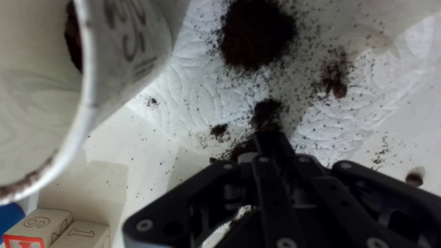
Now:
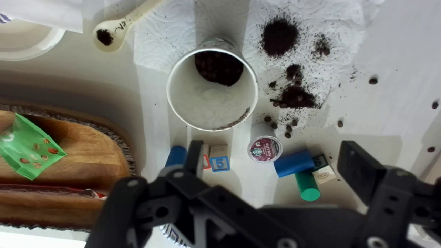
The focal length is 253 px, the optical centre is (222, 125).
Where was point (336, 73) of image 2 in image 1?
[346, 141]
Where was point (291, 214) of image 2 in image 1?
on the gripper
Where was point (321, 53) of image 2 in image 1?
[329, 92]
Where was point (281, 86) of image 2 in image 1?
[235, 137]
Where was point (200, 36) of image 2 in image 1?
out of view
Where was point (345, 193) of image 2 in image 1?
out of view
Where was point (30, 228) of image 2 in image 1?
out of view
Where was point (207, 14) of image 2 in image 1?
out of view
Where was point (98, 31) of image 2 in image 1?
out of view
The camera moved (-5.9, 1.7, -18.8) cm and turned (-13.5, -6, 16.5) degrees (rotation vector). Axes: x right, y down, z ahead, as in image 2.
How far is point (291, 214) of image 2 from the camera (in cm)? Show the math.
Same point in image 1: it moves with the camera, so can't triangulate
Depth ~ 9.2 cm
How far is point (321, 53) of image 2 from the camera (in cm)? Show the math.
Same point in image 1: (329, 92)
Lens distortion: small
With the camera's turn undone = (329, 92) rotated by (13.5, 6, -16.5) degrees = (346, -13)
Parallax in y = -13 - 53 = -66 px
Pixels from centre = -13 - 125 = -138 px
Depth = (focal length * move down - pixels from centre * move ahead) / parallax = (253 * 1.7 - (-138) * (-18.8)) / (-66) = (430.1 - 2594.4) / (-66) = -2164.3 / (-66) = 32.8 cm
